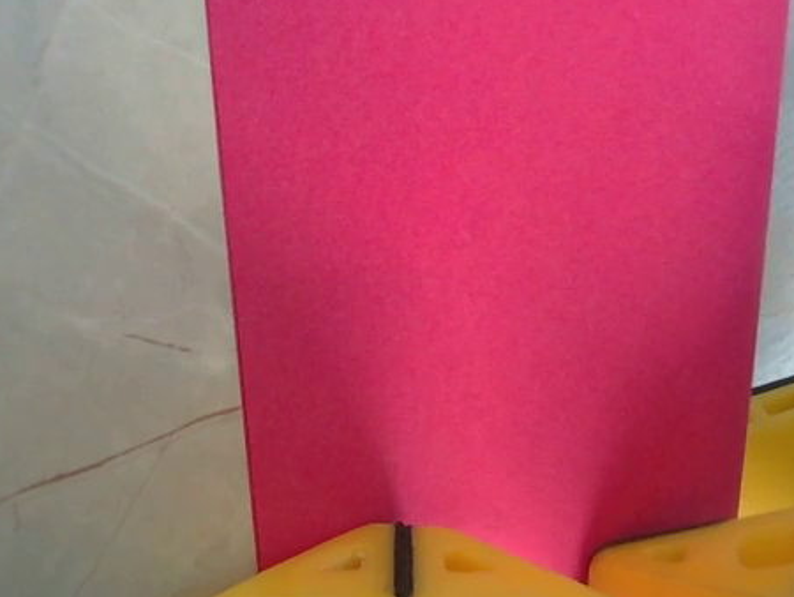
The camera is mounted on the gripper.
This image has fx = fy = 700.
**Question:** Relative to the TCP, is the pink paper sheet at (500, 106) off to the right? Yes or no?
**Answer:** Yes

**Question:** How far do you have to raise or lower the gripper, in its own frame, to point straight at the pink paper sheet at (500, 106)? Answer in centimetres. Roughly is fine. Use signs: + is down.
**Answer:** -6

**Question:** how far is the pink paper sheet at (500, 106) in front of gripper along the direction its pointing
Answer in centimetres. Roughly is fine.
**Answer:** 2

